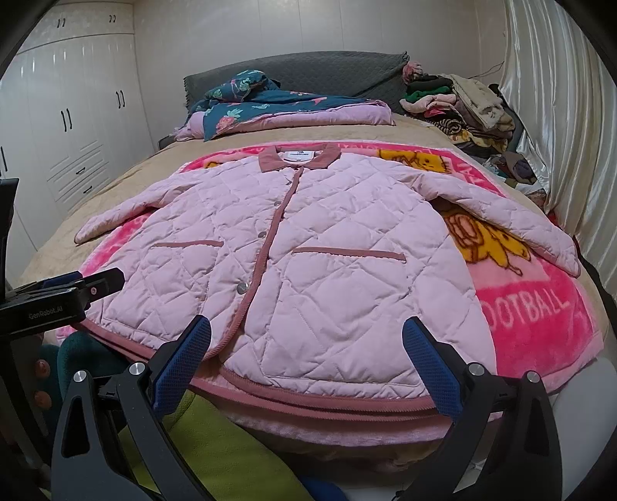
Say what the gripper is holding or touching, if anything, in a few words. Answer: Nothing; its jaws are open.
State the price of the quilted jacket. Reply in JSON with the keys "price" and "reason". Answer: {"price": null, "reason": "The photo doesn't show what the jacket cost, so I can't tell."}
Depth estimate for the point at (230, 170), please. Measure in cm. Answer: 57.8 centimeters
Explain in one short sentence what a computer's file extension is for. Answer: A file extension indicates a file's type, which helps the computer choose a program to open it.
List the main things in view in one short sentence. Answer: A pink quilted jacket, a bed with blankets, a pile of clothes, white wardrobes, a pale curtain and a black gripper are in view.
Measured from the camera, is the folded floral quilt seen at (278, 108) farther than the pink quilted jacket seen at (309, 254)? True or false? Answer: True
what is distance of the point at (261, 321) to the camera
Measure in cm. Answer: 22.4 centimeters
